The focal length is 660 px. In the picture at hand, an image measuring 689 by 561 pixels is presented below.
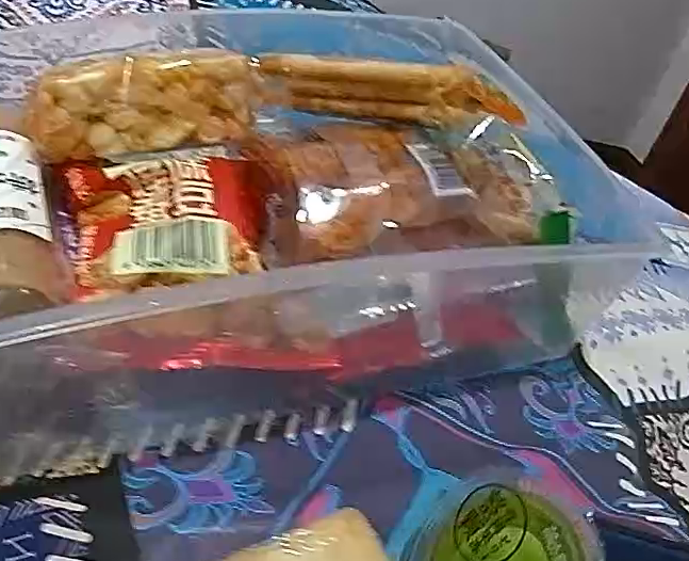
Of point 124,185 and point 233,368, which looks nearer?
point 233,368

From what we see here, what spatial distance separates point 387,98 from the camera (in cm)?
22.8

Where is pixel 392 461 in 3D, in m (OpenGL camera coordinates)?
(0.016, -0.057, -0.204)

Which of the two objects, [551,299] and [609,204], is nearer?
[551,299]

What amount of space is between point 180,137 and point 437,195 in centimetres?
8.7

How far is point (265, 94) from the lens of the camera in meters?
0.246

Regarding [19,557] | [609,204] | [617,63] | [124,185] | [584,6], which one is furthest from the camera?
[617,63]

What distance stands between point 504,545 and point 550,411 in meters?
0.099

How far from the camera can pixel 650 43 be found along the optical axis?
186.0 cm

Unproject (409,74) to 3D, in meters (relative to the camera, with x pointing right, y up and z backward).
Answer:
(0.024, 0.073, -0.222)

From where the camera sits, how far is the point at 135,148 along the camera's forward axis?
0.213m

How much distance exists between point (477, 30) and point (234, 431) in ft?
5.369

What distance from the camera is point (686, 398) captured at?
0.281 m

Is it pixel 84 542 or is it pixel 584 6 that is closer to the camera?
pixel 84 542

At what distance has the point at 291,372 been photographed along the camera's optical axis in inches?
7.55

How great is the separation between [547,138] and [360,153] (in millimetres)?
98

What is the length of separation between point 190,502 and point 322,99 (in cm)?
15.2

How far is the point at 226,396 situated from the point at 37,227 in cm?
7.3

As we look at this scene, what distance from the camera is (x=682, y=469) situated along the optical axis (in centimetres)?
25.1

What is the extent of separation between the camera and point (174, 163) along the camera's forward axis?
205mm

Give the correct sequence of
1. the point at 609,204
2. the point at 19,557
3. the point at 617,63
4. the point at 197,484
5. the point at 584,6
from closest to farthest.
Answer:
the point at 19,557 < the point at 197,484 < the point at 609,204 < the point at 584,6 < the point at 617,63

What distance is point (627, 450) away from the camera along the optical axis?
9.39 inches

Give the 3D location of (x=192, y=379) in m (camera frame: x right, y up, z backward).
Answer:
(-0.041, -0.026, -0.171)
